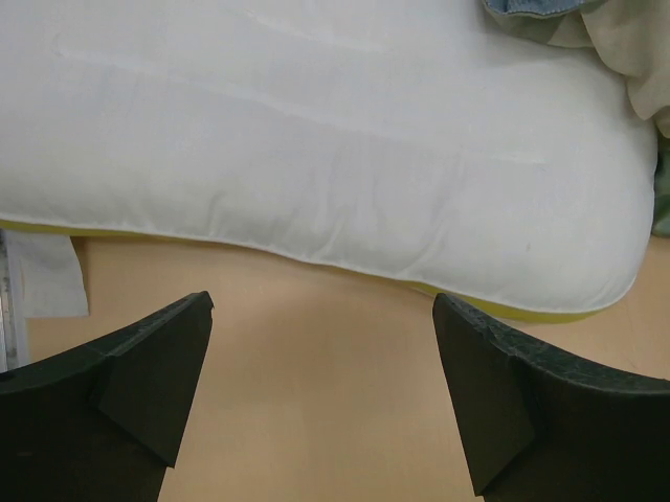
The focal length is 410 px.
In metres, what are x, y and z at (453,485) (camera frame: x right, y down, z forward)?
(0.095, 0.188, 0.333)

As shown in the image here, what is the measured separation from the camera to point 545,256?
280 millimetres

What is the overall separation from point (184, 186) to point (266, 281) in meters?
0.107

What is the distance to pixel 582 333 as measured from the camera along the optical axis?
1.165 ft

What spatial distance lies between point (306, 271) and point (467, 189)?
14.2 cm

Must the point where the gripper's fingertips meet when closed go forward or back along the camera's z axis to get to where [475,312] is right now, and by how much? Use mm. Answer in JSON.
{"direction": "back", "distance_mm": 28}

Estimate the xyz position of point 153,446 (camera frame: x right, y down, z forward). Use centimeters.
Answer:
(-4.8, 4.9, 10.5)

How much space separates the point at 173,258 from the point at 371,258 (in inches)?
6.47

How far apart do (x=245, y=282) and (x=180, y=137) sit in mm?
125

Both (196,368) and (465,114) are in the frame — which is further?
(465,114)

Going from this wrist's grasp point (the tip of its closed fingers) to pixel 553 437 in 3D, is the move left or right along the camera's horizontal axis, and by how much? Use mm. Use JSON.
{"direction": "right", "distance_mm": 43}

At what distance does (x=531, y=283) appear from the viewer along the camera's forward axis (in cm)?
28.3

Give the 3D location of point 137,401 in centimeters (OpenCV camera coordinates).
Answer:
(-4.8, 3.4, 9.7)

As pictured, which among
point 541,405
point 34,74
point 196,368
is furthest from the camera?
point 34,74

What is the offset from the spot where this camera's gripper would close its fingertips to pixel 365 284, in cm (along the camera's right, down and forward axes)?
(2.9, 0.7, 19.4)

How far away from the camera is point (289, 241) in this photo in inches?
10.88

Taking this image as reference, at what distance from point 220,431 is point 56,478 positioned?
0.271 m

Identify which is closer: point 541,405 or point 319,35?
point 541,405

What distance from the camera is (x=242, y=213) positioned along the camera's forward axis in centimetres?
26.9

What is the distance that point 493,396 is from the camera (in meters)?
0.097

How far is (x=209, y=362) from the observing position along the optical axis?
12.83 inches

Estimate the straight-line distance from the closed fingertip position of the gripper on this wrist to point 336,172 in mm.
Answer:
145

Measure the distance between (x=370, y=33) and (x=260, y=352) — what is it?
10.01 inches

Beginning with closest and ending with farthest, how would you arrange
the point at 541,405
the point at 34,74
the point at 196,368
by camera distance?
1. the point at 541,405
2. the point at 196,368
3. the point at 34,74

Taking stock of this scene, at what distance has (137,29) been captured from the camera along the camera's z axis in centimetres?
26.6

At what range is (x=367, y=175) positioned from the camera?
0.276 m

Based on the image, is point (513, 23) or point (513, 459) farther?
point (513, 23)
